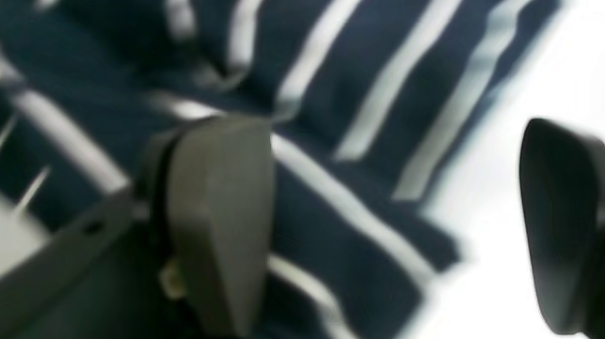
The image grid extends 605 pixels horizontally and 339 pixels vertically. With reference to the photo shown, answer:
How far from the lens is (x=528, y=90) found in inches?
8.59

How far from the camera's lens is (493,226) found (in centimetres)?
22.2

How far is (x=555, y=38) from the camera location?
0.708 ft

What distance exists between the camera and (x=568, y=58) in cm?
21.2

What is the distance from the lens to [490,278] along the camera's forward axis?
0.721 feet

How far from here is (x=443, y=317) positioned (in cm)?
22.5
